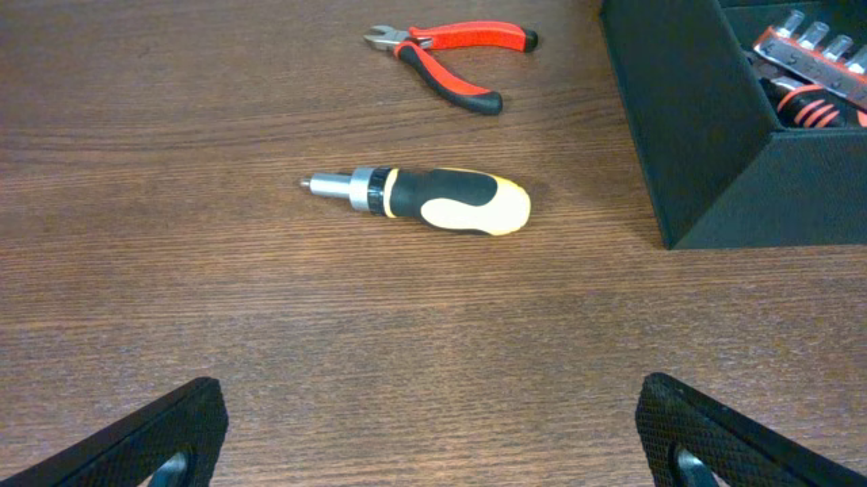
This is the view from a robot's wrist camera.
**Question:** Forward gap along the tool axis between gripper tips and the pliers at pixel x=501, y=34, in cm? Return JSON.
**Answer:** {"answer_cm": 23.7}

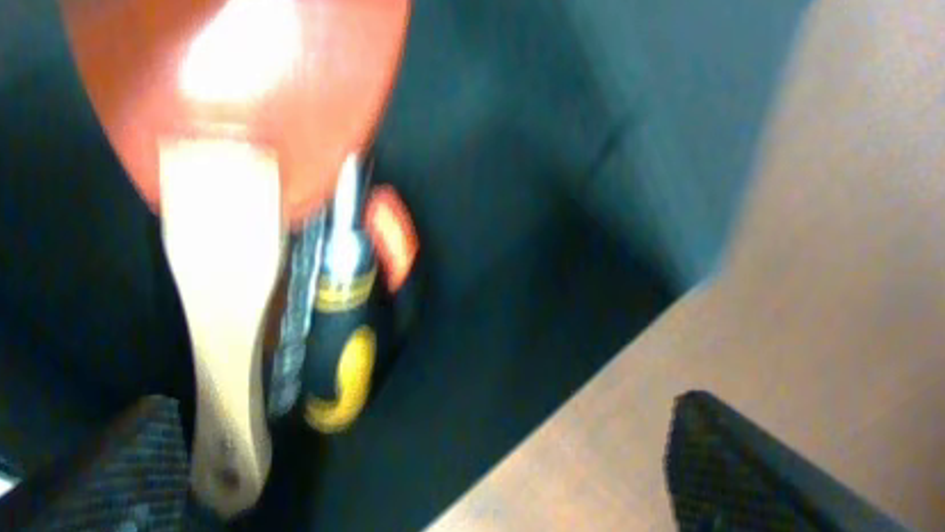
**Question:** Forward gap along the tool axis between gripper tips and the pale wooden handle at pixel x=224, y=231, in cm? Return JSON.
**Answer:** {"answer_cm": 11.7}

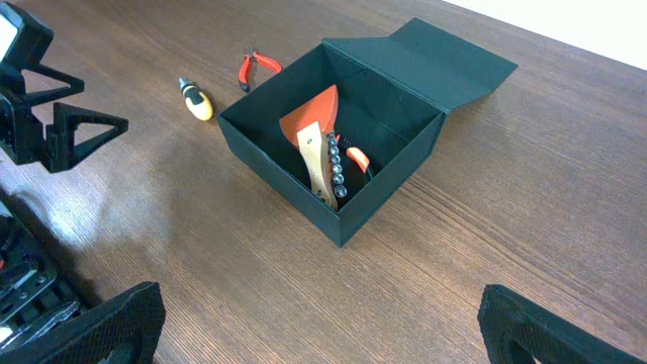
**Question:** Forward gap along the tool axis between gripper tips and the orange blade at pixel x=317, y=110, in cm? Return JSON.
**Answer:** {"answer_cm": 36.4}

